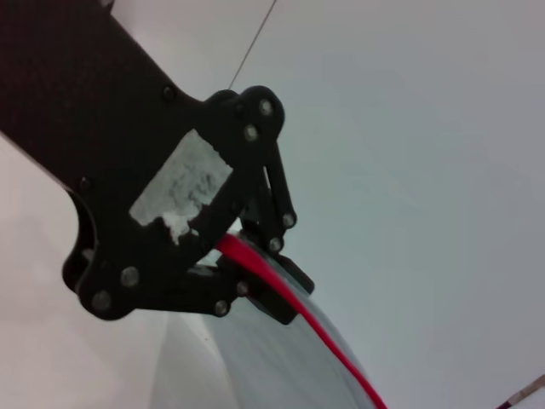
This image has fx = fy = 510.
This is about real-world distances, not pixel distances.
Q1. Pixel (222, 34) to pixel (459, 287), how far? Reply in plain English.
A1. About 14.1 inches, straight-line.

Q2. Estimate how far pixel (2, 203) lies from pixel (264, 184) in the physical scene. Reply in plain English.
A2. ~9.9 inches

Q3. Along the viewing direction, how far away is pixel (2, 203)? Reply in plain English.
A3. 13.0 inches.

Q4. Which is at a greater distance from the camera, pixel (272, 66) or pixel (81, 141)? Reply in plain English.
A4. Pixel (272, 66).

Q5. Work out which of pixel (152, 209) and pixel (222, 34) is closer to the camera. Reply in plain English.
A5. Should be pixel (152, 209).

